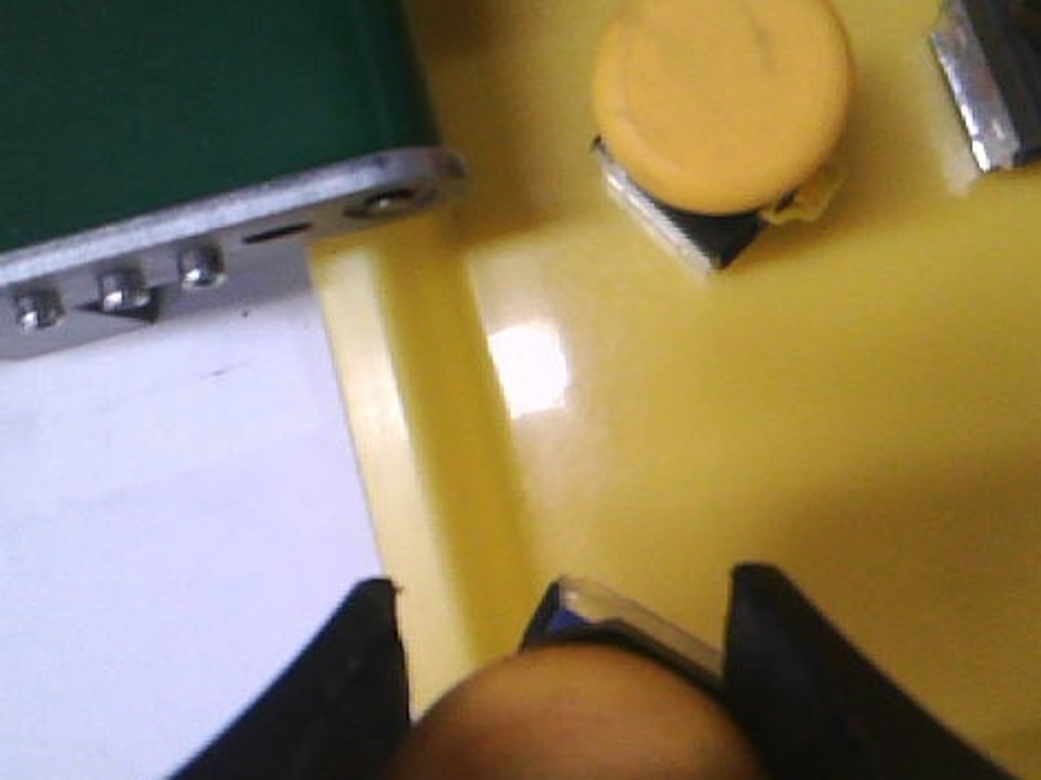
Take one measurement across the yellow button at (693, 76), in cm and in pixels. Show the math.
Real size ≈ 3.8 cm
Opposite edges: (597, 57), (848, 107)
Apparent size = √((848 - 597)² + (107 - 57)²) = 256 px
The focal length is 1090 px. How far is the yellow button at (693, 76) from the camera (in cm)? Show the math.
Depth = focal length · real size / apparent size = 1090 · 3.8 / 256 = 16.2 cm
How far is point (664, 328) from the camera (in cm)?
23.3
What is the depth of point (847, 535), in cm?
22.8
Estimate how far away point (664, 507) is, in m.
0.232
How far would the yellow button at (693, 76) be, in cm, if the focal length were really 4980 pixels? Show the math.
Depth = focal length · real size / apparent size = 4980 · 3.8 / 256 = 73.9 cm
